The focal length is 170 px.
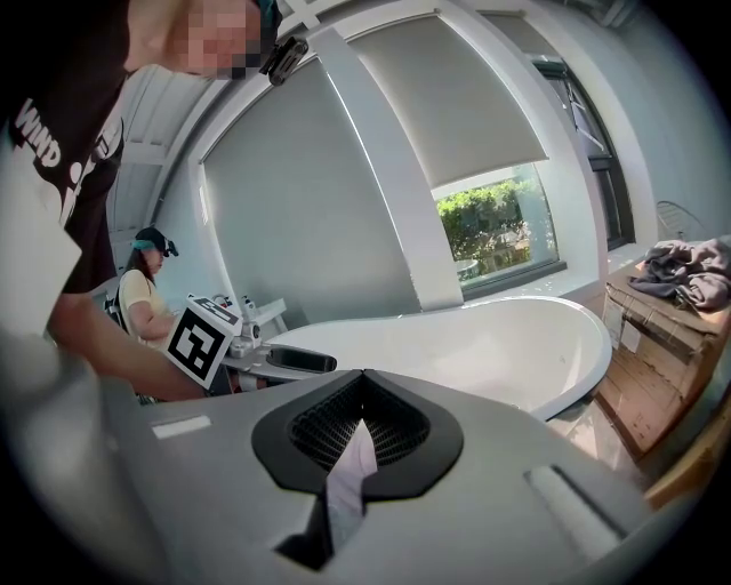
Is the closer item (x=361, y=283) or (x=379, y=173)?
(x=379, y=173)

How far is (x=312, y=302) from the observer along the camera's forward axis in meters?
1.148

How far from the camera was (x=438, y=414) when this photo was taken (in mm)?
61

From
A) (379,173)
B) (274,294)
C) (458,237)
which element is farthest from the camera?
(274,294)

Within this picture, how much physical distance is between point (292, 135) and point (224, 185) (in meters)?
0.800

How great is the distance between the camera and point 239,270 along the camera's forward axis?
1281 millimetres

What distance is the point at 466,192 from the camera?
34.91 inches

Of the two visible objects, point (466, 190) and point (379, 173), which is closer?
point (379, 173)

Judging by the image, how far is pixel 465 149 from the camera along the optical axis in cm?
66.7

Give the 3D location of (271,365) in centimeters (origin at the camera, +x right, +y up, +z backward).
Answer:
(-10.3, -8.4, -16.3)

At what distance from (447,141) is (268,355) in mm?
1104

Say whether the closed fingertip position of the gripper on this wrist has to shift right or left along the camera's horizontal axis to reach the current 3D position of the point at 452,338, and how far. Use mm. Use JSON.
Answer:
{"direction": "right", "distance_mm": 395}

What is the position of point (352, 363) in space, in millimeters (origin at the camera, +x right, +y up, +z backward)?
(-75, -403, -854)

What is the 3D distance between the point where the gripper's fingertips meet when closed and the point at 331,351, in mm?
815

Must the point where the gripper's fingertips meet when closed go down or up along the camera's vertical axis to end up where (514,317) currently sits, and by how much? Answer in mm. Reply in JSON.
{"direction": "down", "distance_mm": 73}

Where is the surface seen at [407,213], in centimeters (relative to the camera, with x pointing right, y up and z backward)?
(17.8, 32.4, -71.4)

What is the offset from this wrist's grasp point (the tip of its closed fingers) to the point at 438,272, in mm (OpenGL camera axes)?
(326, 117, -632)

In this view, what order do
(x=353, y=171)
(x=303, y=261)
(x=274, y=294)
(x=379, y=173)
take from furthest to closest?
(x=274, y=294), (x=303, y=261), (x=353, y=171), (x=379, y=173)

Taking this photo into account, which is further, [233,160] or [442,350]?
[233,160]

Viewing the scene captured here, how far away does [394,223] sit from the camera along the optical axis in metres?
0.739

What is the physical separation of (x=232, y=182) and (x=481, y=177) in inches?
72.91

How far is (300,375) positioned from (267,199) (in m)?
1.293

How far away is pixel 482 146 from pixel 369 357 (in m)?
1.238

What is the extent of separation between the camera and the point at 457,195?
0.909m

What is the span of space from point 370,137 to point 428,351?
3.443 feet

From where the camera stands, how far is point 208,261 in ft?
3.978

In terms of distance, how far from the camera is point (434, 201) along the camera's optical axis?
66.6 cm
